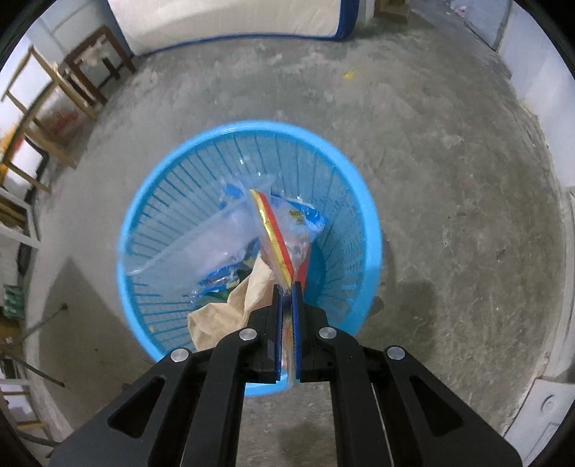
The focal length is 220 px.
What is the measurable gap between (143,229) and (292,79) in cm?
57.3

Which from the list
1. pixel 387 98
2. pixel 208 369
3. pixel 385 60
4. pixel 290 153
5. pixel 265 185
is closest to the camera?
pixel 208 369

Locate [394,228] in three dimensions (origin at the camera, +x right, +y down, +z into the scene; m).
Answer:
(0.194, -0.015, 0.358)

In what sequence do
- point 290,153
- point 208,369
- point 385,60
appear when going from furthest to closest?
1. point 385,60
2. point 290,153
3. point 208,369

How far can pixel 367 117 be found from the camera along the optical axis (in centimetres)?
44.1

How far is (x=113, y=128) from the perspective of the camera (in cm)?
63.2

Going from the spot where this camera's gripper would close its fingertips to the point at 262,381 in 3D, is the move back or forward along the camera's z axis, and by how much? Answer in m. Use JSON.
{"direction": "back", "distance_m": 0.062}

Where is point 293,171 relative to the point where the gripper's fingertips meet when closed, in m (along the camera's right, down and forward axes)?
(0.008, -0.105, 0.097)

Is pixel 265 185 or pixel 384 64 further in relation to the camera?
pixel 384 64

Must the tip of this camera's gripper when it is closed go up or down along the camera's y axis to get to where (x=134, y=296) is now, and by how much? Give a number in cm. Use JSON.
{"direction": "down", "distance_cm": 2.2}

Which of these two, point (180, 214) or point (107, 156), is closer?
point (180, 214)

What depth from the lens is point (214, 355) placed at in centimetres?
6.9

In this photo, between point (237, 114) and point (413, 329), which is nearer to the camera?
point (413, 329)

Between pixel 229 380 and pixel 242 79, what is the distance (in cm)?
74.2

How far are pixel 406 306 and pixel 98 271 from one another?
0.717 meters

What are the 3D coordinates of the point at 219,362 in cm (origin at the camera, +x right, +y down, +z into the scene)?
(-2.2, 4.3, 6.5)

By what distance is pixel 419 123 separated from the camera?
418 millimetres

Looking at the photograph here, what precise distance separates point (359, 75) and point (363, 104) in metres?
0.153

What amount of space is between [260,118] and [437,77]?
2.110ft

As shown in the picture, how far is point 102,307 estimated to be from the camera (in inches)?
15.76

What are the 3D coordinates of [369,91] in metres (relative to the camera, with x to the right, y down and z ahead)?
(0.228, -0.392, 0.469)

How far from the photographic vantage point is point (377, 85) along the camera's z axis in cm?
47.4

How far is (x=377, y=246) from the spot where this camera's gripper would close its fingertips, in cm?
7.3

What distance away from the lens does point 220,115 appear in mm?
509

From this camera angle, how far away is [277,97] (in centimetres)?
49.9

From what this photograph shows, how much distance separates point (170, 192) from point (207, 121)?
39.1cm

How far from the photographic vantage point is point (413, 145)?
1.320 feet
